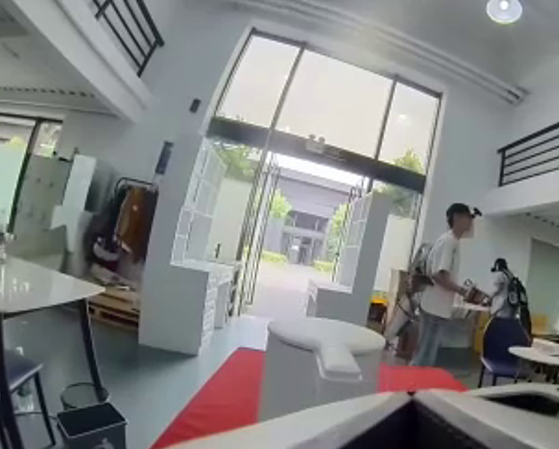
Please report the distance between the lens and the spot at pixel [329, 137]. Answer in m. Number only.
3.881
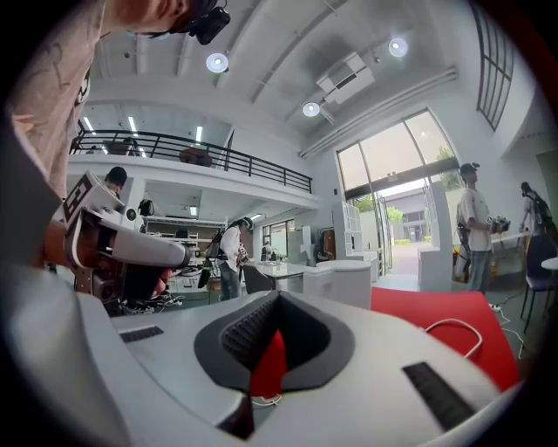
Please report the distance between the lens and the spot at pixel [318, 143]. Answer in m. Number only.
3.784
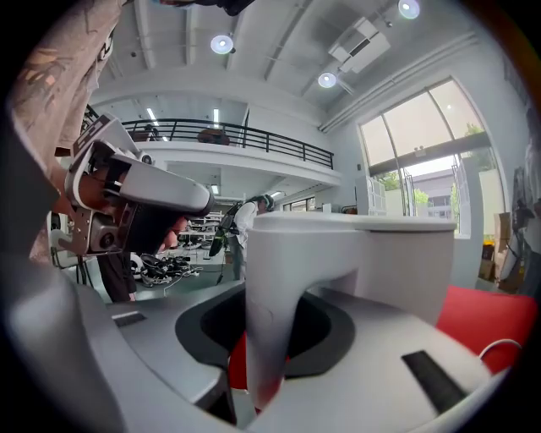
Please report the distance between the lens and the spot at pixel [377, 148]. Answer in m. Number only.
2.667
